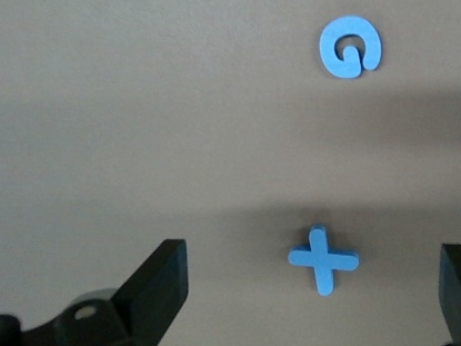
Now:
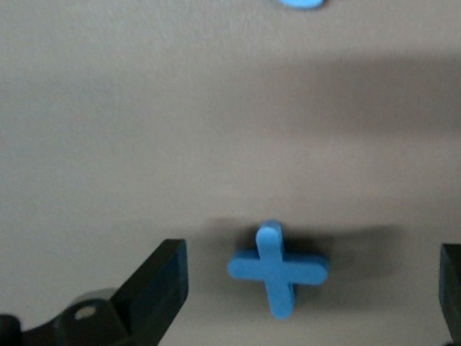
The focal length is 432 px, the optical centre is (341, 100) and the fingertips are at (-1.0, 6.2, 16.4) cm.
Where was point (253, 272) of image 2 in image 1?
[306, 260]
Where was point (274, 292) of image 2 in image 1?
[320, 276]
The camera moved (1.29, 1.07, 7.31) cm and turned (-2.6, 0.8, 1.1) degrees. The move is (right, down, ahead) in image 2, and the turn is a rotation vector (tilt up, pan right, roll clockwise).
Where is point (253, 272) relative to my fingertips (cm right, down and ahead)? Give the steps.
In image 1: (306, 260)
Lens distortion: small
Corrected for the turn = (306, 260) rotated by (2.6, -0.8, -1.1) degrees = (303, 239)
Parallax in x = 303 - 253 = 50 px
Pixels from centre = 303 - 341 = -38 px
Depth = (focal length · move right - pixels from centre · move ahead) / parallax = (432 · 1.29 - (-38) · 7.31) / 50 = (557.28 - (-277.78)) / 50 = 835.06 / 50 = 16.7 cm
Right of the camera = (x - centre x) · depth / focal length = (253 - 341) · 16.7 / 432 = -3.4 cm
Down from the camera = (y - centre y) · depth / focal length = (272 - 100) · 16.7 / 432 = 6.6 cm
From the fingertips = (right, down, depth) - fingertips = (-3.4, 6.6, 16.7) - (-1.0, 6.2, 16.4) = (-2.4, 0.4, 0.3) cm
If I closed now, would that point be between the fingertips? maybe
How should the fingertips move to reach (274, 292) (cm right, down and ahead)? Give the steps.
In image 1: (320, 276)
Lens distortion: small
Corrected for the turn = (320, 276) rotated by (2.6, -0.8, -1.1) degrees = (318, 254)
Parallax in x = 318 - 274 = 44 px
Pixels from centre = 318 - 341 = -23 px
Depth = (focal length · move right - pixels from centre · move ahead) / parallax = (432 · 1.29 - (-23) · 7.31) / 44 = (557.28 - (-168.13)) / 44 = 725.41 / 44 = 16.5 cm
Right of the camera = (x - centre x) · depth / focal length = (274 - 341) · 16.5 / 432 = -2.6 cm
Down from the camera = (y - centre y) · depth / focal length = (292 - 100) · 16.5 / 432 = 7.3 cm
From the fingertips = (right, down, depth) - fingertips = (-2.6, 7.3, 16.5) - (-1.0, 6.2, 16.4) = (-1.6, 1.1, 0.1) cm
If I closed now, would that point be between the fingertips? maybe
